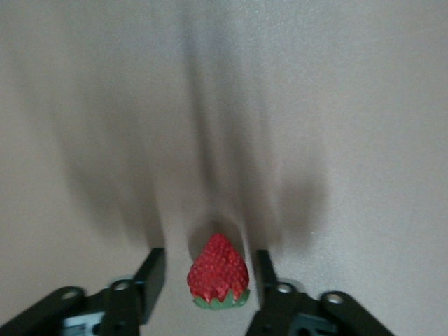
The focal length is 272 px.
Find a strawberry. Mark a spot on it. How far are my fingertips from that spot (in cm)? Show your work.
Where the fingertips would meet: at (209, 273), depth ≈ 16.4 cm
Strawberry: at (218, 273), depth ≈ 12.8 cm
Ahead = object depth − fingertip depth = 12.8 − 16.4 = -3.6 cm
Right of the fingertips ≈ 0.7 cm
Down from the fingertips ≈ -1.3 cm
Total distance = √(ahead² + right² + down²) = √((-3.6)² + 0.7² + (-1.3)²) = 3.9 cm
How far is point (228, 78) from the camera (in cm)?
13.6
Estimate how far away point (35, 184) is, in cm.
15.6
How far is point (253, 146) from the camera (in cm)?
14.0
